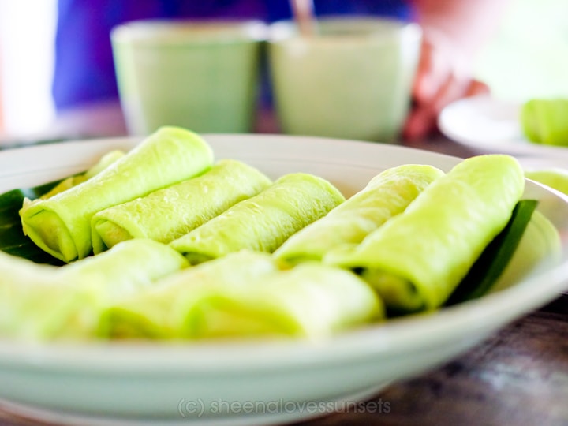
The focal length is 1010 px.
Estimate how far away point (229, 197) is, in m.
0.423
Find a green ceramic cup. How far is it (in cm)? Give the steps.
Pixel: (344, 77)
Opposite edges: (273, 82), (415, 71)
Span in the image = √((415 - 273)² + (82 - 71)²) = 142 px
Real span ≈ 9.0 cm
Distance from the camera = focal length × real span / span in the image = 1010 × 9.0 / 142 = 64.0 cm
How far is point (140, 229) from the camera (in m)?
0.381
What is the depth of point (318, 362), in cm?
25.5
